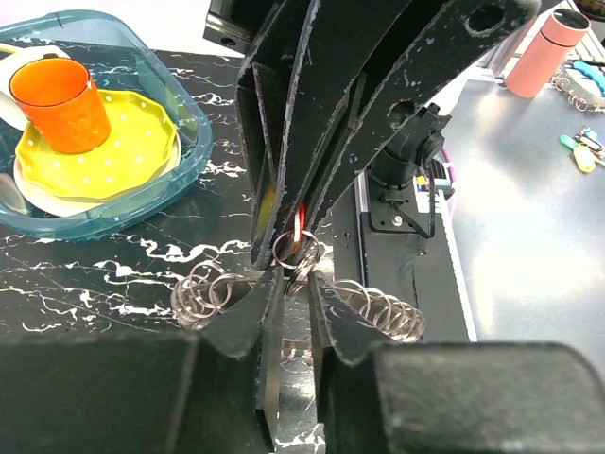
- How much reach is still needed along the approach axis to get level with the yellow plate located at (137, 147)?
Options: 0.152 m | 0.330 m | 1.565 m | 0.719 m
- 0.330 m
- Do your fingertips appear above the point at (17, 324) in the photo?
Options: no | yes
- yes
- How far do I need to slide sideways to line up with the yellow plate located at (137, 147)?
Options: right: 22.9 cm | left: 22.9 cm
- left: 22.9 cm
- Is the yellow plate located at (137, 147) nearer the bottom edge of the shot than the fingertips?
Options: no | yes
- no
